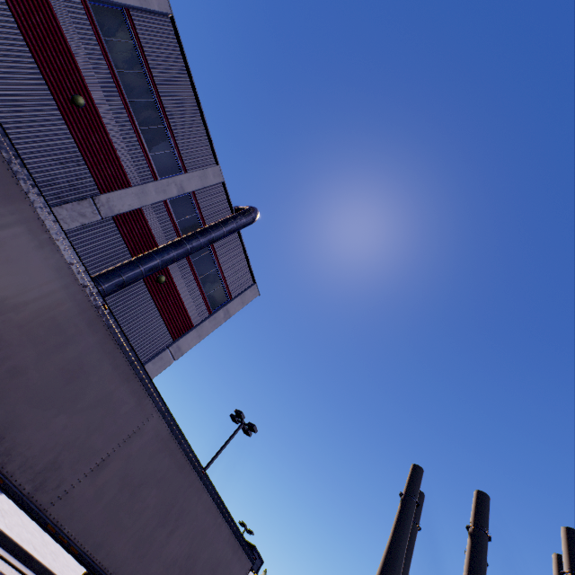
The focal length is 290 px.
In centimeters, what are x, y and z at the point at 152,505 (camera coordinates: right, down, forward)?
(-331, 534, 704)

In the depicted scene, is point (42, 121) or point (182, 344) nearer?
point (42, 121)

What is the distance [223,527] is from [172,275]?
11281 millimetres

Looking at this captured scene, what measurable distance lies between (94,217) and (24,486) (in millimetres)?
10242

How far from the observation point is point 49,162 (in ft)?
36.3

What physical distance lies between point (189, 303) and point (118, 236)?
200 inches

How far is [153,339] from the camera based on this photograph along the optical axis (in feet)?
49.0

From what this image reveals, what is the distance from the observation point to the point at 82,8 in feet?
37.8

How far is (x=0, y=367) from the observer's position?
482 cm

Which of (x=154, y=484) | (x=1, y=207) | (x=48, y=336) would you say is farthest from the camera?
(x=154, y=484)

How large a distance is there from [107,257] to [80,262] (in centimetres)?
830

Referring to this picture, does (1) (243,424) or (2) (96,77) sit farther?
(1) (243,424)

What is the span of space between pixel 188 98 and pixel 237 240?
8.20 m

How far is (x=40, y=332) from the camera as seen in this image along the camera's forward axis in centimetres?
522

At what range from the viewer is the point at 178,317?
16.0m

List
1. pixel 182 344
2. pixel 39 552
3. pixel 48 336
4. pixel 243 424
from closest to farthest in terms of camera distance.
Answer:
pixel 48 336 < pixel 39 552 < pixel 182 344 < pixel 243 424

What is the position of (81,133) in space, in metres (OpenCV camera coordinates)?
(-8.46, -6.32, 11.80)

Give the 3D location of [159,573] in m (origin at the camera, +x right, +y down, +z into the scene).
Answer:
(-3.24, 7.24, 7.27)

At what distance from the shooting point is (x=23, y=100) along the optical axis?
34.0 feet

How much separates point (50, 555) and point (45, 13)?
61.4 ft

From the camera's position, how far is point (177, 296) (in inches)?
625

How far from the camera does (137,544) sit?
6785 millimetres

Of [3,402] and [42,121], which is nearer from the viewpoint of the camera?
[3,402]
